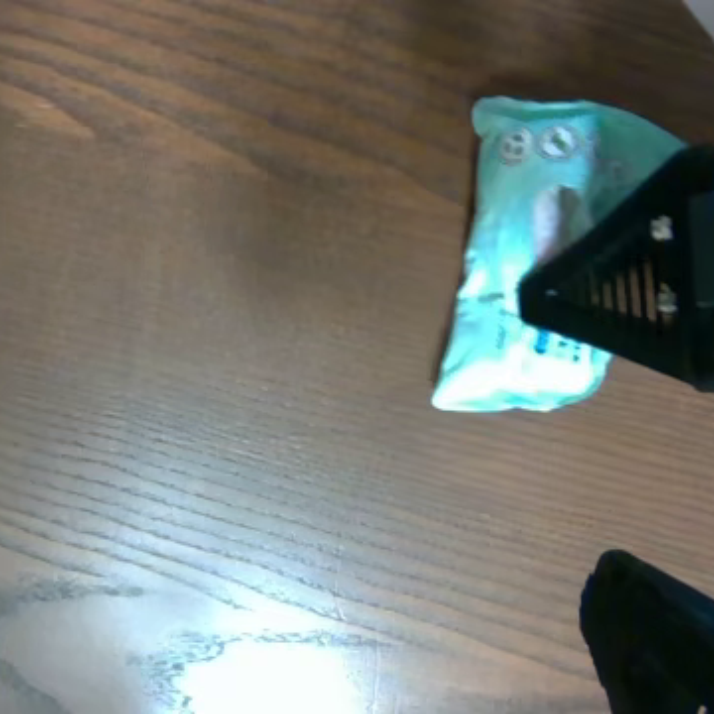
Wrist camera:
Relative to the camera, the mint-green crinkled plastic packet sits at a depth of 23 cm.
Depth aside, aligning with the mint-green crinkled plastic packet needs a move of 11 cm right and 4 cm up.
